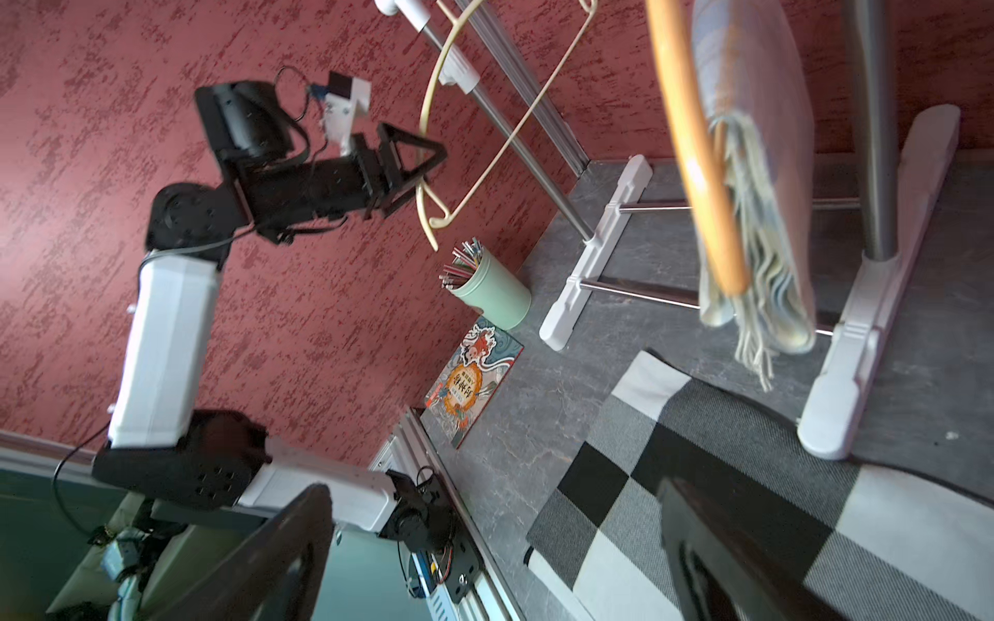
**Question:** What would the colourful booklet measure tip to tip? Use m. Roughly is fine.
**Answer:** 0.23 metres

